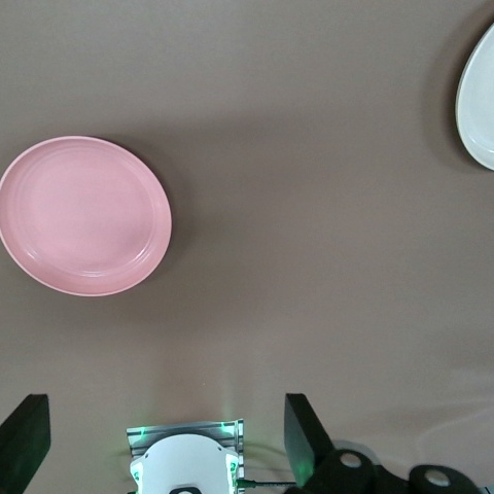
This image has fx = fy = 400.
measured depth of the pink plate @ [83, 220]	18.8in.
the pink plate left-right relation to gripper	Left.
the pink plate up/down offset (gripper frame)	2.8in up.
